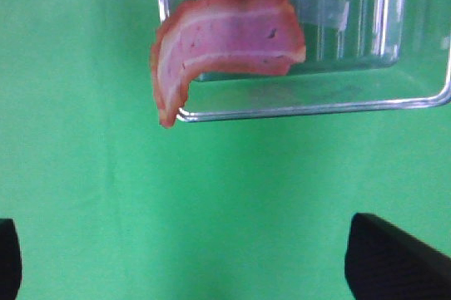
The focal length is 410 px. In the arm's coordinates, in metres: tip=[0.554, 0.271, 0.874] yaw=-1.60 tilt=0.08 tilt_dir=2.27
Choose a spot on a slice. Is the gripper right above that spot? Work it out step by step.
Slice: at (245, 31)
Where the gripper would land: (193, 97)
Gap right in the image: about 0.027 m
Gap up in the image: about 0.041 m
Image right, in the arm's axes = (cos(yaw), sin(yaw)) = (cos(-1.60), sin(-1.60)) = (-0.029, -1.000)
Image up, in the arm's axes = (-sin(yaw), cos(yaw)) = (1.000, -0.029)
Move = gap right * image right + gap up * image up = 0.027 * (-0.029, -1.000) + 0.041 * (1.000, -0.029) = (0.040, -0.028) m
Goal = tip + move = (0.554, 0.271) + (0.040, -0.028) = (0.594, 0.243) m
Distance to move = sqrt(0.040^2 + (-0.028)^2) = 0.049 m
Lined up (within 0.02 m)? 0.049 >= 0.02, so no
